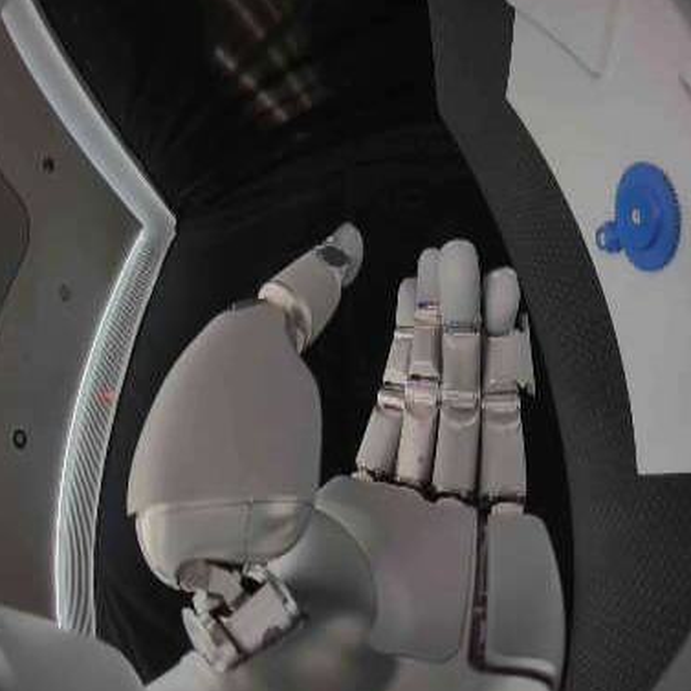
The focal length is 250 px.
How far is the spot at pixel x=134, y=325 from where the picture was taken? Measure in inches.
47
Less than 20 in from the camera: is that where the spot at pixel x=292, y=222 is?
no
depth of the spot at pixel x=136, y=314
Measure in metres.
1.19
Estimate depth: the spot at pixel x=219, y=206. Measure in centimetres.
135
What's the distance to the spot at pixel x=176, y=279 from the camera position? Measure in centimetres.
123
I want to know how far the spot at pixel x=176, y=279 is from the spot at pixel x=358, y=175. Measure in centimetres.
109
